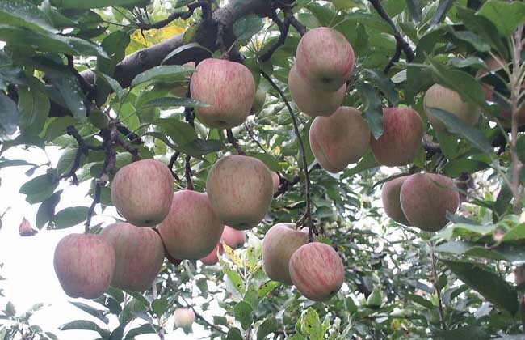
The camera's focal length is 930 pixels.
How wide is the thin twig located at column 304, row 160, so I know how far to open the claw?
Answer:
0.4 cm
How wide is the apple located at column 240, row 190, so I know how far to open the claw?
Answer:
7.8 cm
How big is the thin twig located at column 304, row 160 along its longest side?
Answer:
23.3 cm
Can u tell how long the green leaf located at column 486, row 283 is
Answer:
8.3 cm
